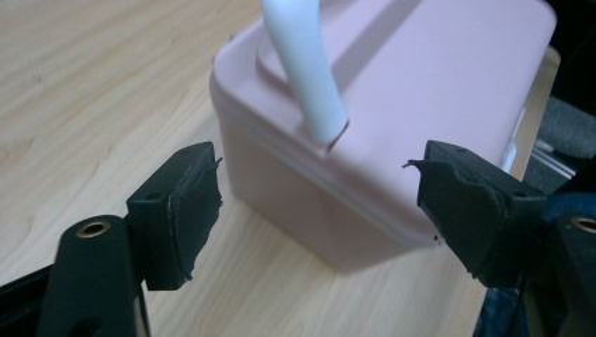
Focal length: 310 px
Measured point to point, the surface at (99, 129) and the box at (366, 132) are 10 inches apart.
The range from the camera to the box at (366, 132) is 6 inches.
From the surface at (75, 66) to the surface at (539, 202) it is 16 inches.
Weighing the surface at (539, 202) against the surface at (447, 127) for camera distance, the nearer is the surface at (539, 202).
